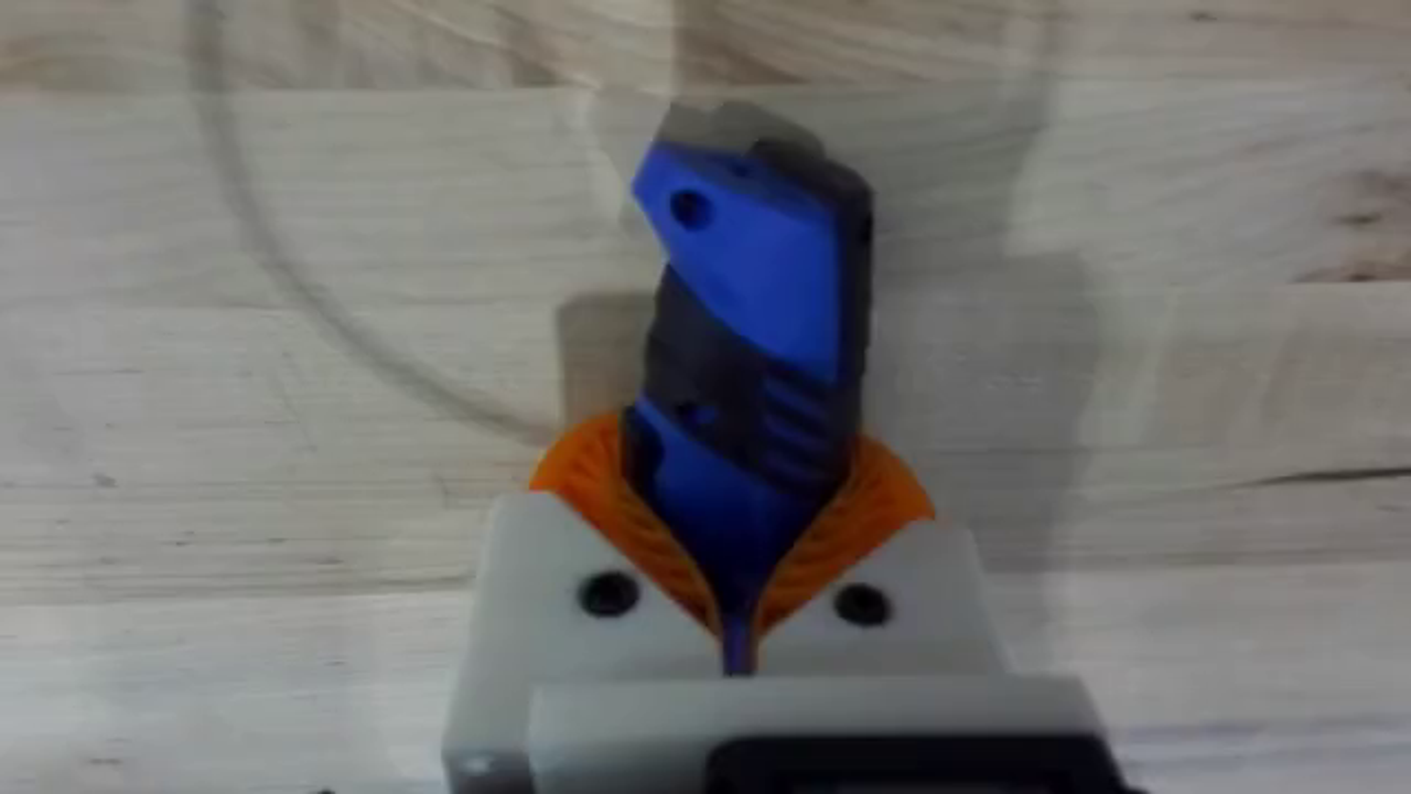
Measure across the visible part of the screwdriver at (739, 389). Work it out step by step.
True size ≈ 4.6 cm
Endpoints: (645, 387), (861, 393)
Apparent size = sqrt((861 - 645)^2 + (393 - 387)^2) = 216 px
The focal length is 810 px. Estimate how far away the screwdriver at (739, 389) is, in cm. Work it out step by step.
Distance from the camera = focal length * true size / apparent size = 810 * 4.6 / 216 = 17.2 cm
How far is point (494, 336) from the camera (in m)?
0.185
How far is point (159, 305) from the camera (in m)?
0.176
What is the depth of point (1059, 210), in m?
0.175
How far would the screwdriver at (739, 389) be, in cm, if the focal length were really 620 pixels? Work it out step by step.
Distance from the camera = focal length * true size / apparent size = 620 * 4.6 / 216 = 13.2 cm
